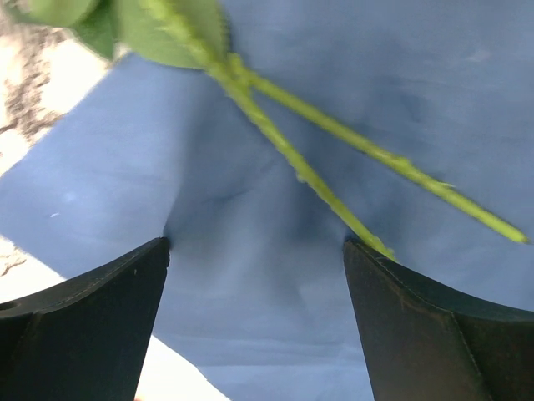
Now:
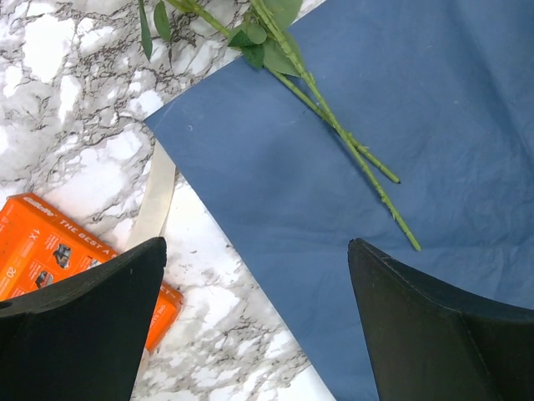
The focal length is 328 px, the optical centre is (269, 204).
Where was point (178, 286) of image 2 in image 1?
out of view
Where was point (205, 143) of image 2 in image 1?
hidden
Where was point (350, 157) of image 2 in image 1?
hidden
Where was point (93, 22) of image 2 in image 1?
out of view
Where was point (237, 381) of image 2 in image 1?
out of view
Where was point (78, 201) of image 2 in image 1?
hidden
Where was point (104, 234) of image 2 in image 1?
hidden
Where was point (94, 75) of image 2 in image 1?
out of view
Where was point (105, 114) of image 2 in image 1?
out of view
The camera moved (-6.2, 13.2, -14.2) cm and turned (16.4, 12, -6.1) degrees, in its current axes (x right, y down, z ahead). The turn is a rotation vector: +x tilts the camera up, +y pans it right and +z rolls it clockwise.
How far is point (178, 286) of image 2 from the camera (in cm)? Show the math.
In image 1: out of view, so can't triangulate
Estimated depth ≈ 31.8 cm
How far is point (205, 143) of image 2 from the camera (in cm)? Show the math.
In image 1: hidden, so can't triangulate
Estimated depth ≈ 28.0 cm
